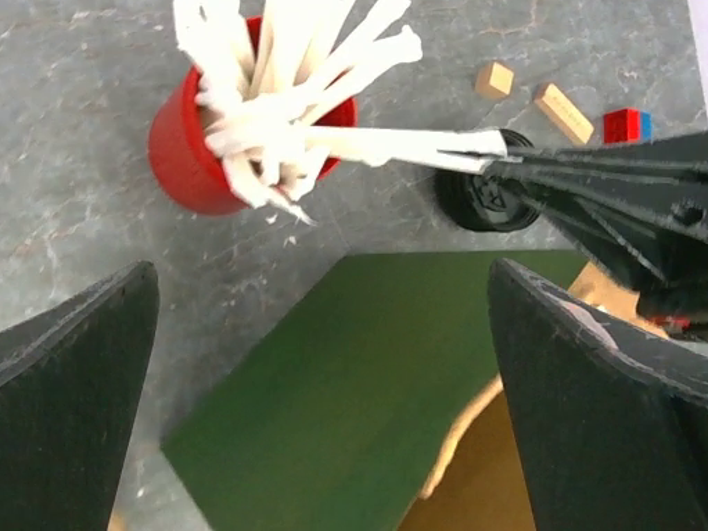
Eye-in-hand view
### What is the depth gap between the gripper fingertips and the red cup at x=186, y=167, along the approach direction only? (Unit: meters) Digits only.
0.179

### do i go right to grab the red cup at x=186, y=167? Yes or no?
No.

